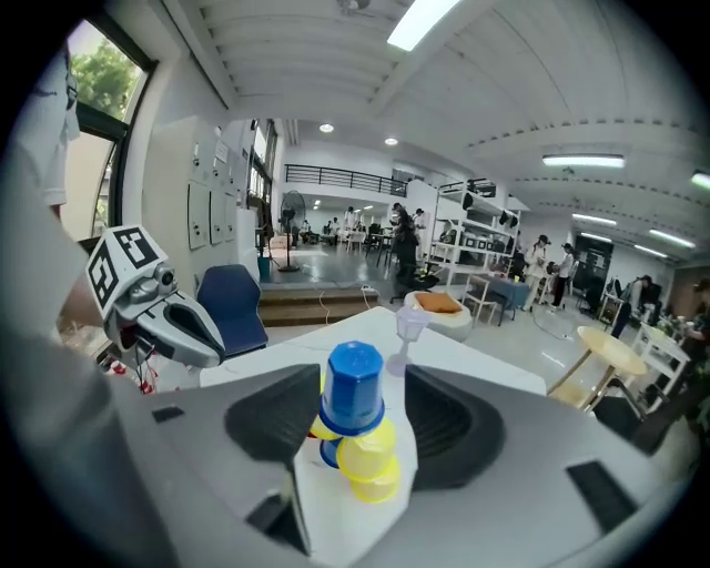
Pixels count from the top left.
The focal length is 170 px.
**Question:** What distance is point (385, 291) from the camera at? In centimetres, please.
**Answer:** 275.5 cm

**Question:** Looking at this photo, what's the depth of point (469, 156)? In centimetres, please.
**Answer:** 247.3 cm

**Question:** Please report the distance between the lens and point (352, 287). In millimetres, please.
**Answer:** 2591 mm

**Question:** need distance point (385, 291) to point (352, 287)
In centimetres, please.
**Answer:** 57.0 cm

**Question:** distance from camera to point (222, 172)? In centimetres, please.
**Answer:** 104.7 cm

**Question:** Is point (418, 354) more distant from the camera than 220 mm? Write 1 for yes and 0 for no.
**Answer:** 1

